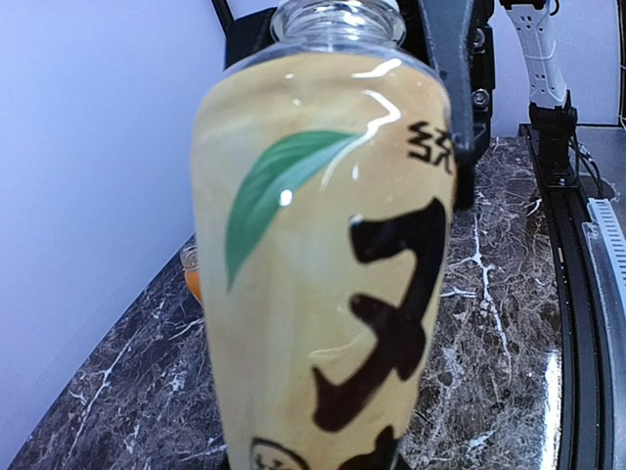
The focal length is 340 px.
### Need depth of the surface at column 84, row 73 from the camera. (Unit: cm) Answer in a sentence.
Seen from the camera, the surface at column 84, row 73 lies at a depth of 51.3cm.

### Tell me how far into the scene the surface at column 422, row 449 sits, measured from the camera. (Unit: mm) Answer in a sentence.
The estimated depth of the surface at column 422, row 449 from the camera is 258mm.

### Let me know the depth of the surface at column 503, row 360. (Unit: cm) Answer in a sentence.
In camera coordinates, the surface at column 503, row 360 has a depth of 29.7cm.

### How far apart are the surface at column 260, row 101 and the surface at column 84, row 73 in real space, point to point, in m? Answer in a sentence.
Between the surface at column 260, row 101 and the surface at column 84, row 73, the distance is 0.694m.

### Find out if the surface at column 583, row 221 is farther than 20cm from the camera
yes

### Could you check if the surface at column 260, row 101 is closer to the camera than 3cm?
no

